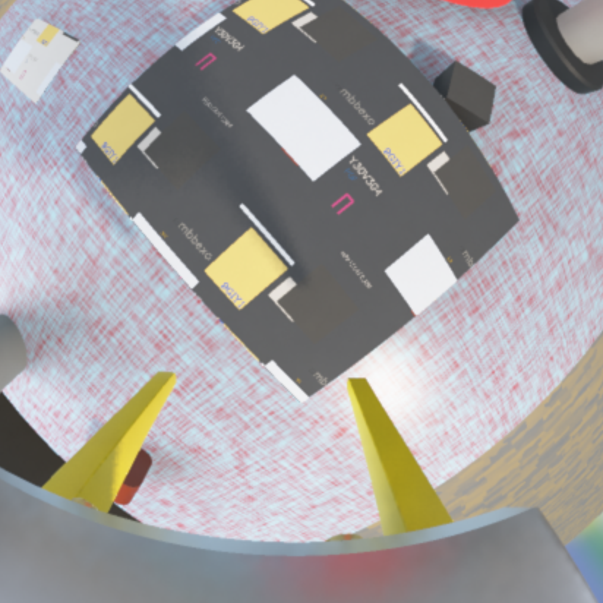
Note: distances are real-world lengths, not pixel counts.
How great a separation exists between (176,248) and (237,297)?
36 mm

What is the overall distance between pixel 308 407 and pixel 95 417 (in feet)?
0.53

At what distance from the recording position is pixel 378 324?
0.450ft

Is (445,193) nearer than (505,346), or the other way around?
(445,193)

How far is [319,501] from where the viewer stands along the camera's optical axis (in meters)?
0.20

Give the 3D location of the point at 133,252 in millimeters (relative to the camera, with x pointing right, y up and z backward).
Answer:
(-94, 28, -149)

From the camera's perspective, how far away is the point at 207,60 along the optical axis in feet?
0.33

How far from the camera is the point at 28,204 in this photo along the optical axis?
135 millimetres

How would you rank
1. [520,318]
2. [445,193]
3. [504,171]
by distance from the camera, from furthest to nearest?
1. [520,318]
2. [504,171]
3. [445,193]

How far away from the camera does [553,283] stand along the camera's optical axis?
16.4 cm

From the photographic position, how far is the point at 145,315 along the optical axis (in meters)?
0.16

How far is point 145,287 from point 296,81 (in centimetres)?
13.3

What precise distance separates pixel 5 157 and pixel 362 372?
0.30 meters

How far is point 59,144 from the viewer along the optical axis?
12.8 cm

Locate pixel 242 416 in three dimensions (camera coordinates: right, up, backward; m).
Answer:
(-0.037, -0.073, -0.178)

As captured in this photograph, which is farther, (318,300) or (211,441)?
(211,441)

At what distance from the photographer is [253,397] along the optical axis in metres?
0.17
